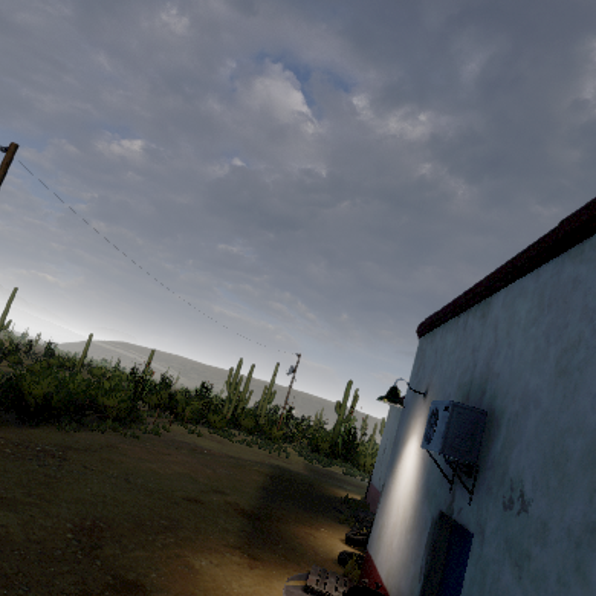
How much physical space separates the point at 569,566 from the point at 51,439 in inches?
588

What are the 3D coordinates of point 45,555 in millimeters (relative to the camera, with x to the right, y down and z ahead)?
(-3397, 3470, 6430)

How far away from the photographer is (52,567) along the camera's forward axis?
20.2ft

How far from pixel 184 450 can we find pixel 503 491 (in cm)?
1789

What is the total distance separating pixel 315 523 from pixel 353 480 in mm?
18802

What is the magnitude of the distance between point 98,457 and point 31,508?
564 cm

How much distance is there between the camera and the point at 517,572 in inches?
140

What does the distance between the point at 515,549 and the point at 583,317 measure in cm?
183

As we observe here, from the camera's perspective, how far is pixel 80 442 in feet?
49.7

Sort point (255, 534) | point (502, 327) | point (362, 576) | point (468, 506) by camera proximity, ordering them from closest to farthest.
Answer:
point (468, 506) → point (502, 327) → point (362, 576) → point (255, 534)

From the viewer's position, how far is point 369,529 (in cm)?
1349

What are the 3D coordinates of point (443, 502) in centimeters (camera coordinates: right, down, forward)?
(166, 234, 554)

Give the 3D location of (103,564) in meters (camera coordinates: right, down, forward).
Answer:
(-2.73, 3.74, 6.71)

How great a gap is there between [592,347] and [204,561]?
6969 mm

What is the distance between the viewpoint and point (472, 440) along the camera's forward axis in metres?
4.86

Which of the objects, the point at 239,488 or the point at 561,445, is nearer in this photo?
the point at 561,445

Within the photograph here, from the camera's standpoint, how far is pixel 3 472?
9412 mm

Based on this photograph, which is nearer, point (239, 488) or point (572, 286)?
point (572, 286)

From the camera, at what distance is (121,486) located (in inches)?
427

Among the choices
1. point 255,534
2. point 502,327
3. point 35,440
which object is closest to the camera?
point 502,327

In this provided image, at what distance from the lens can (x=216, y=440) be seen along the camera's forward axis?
95.2 feet

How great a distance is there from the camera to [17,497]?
27.1 feet

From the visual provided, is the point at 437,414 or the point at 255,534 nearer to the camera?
the point at 437,414
